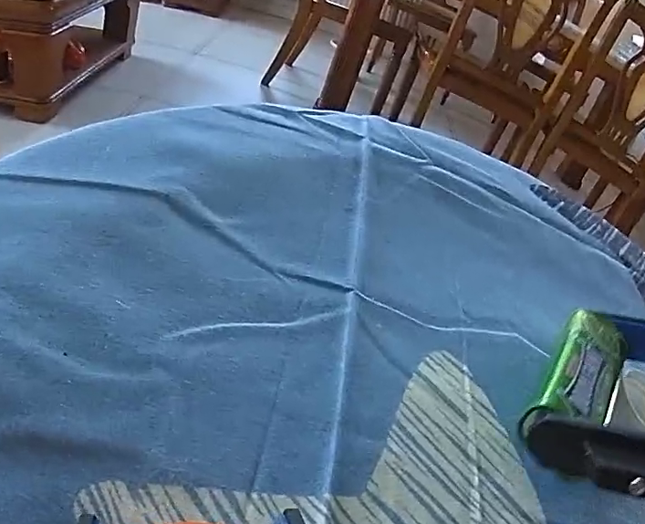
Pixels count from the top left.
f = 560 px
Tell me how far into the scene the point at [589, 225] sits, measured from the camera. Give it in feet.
~1.2 feet

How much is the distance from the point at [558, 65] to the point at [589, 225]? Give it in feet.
~5.8 feet

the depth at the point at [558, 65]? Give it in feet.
~6.1 feet

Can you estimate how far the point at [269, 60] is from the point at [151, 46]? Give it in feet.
~1.9 feet

